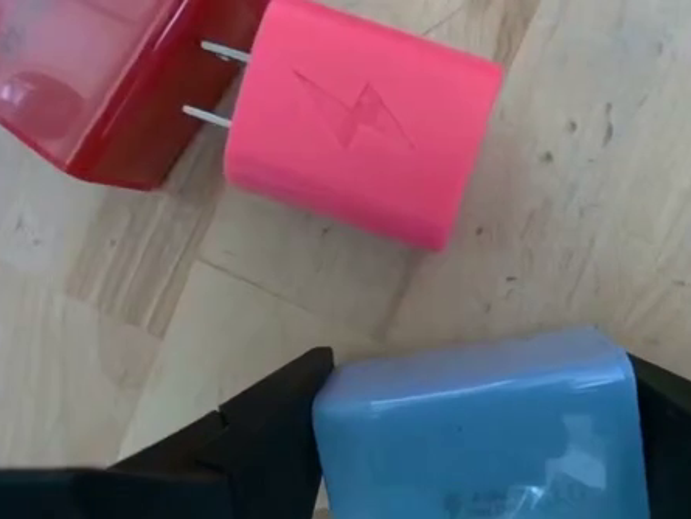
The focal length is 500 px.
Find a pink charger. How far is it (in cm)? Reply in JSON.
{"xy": [361, 125], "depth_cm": 7.5}
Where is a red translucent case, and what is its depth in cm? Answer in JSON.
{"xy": [75, 70], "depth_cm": 8.1}
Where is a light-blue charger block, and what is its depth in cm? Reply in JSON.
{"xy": [485, 452], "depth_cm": 8.0}
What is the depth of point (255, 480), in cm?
6.5
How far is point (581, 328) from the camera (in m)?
0.105
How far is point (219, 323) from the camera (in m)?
0.114
